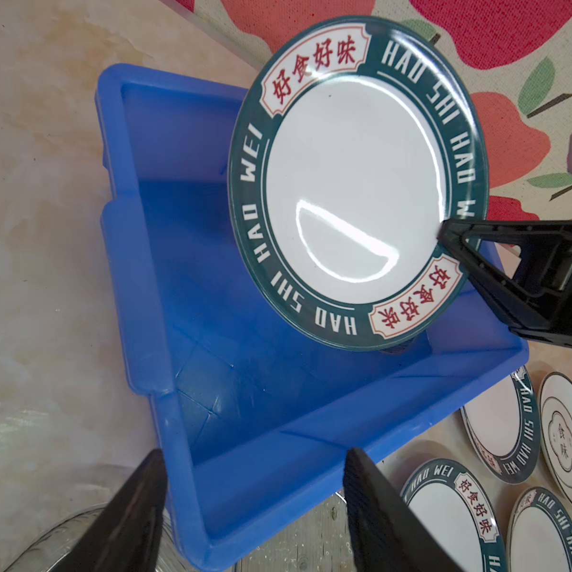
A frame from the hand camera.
The lateral offset of the lettered plate seen at (357, 151) from the gripper fingertips is 6.5 cm right.
To line the gripper up with the blue plastic bin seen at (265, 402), it needs to move 0.9 cm right.
For the fingertips to be even with the lettered plate seen at (357, 151), the arm must advance 15.0 cm.
The up/down move of the end effector in its own frame that lines it up with the lettered plate seen at (357, 151) is 6.5 cm up.
